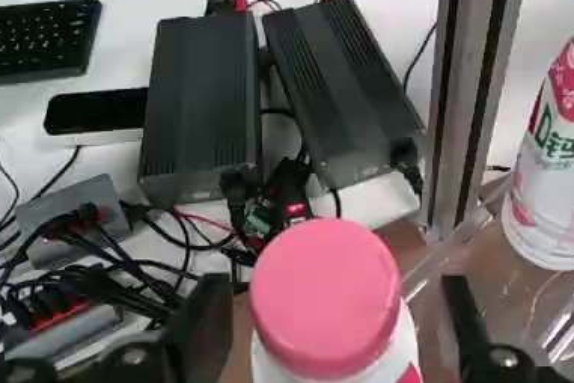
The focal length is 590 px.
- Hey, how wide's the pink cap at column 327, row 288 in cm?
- 3.8 centimetres
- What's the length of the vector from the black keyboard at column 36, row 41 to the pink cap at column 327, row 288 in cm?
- 78.2 centimetres
